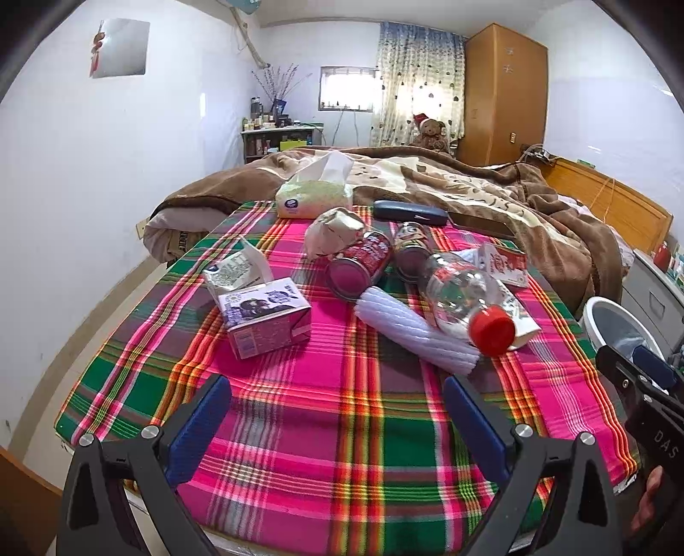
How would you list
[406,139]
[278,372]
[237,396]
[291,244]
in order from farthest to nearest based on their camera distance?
[406,139]
[291,244]
[278,372]
[237,396]

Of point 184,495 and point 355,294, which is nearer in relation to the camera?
point 184,495

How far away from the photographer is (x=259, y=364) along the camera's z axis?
0.665 ft

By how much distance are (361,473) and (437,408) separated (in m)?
0.075

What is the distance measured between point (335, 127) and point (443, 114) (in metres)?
1.101

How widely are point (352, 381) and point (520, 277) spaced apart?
24.5 centimetres

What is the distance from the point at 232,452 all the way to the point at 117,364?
15.1cm

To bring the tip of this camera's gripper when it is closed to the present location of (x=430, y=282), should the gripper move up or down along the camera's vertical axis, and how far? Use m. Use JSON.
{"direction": "up", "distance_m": 0.050}

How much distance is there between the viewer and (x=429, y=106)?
1.967 m

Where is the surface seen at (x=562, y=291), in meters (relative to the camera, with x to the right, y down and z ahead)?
(0.720, -0.030, 0.623)

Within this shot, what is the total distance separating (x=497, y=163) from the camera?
1.585 metres

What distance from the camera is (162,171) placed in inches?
46.00

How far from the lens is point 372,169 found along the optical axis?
1.130m

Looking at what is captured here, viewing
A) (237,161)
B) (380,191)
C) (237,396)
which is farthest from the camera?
(237,161)

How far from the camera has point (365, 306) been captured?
225mm

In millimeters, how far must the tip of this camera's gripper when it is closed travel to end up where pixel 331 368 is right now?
77

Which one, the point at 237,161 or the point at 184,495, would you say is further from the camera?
the point at 237,161

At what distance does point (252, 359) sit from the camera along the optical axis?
20.6 cm

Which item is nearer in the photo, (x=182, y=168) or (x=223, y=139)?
(x=182, y=168)

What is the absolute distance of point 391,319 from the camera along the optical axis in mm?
211

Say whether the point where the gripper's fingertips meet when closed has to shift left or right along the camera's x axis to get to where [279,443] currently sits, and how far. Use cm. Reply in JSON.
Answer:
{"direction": "left", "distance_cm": 3.8}

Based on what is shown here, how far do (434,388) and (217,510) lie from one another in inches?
6.99

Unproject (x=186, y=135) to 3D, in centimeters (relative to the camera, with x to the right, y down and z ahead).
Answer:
(-100.4, -108.6, 126.8)

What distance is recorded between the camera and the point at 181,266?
316 mm

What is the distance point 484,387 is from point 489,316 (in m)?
0.084

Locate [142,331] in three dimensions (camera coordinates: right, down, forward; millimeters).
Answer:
(-203, 32, 215)

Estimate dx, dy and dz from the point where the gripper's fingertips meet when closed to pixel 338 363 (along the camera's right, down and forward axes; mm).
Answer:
(0, 16, 78)
